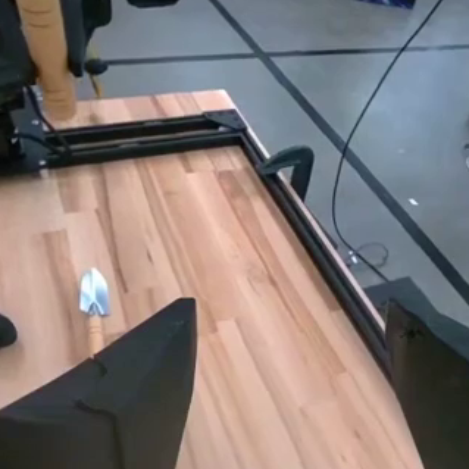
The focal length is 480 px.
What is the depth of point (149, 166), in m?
0.735
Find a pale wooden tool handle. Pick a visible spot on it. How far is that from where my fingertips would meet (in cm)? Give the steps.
Where the fingertips would meet: at (296, 316), depth ≈ 10.9 cm
Pale wooden tool handle: at (34, 2), depth ≈ 18.8 cm
Forward = object depth - fingertip depth = 18.8 - 10.9 = 7.9 cm
Right of the fingertips ≈ -9.6 cm
Down from the fingertips ≈ -11.2 cm
Distance = √(forward² + right² + down²) = √(7.9² + (-9.6)² + (-11.2)²) = 16.7 cm
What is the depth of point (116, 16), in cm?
328.3
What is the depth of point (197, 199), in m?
0.696
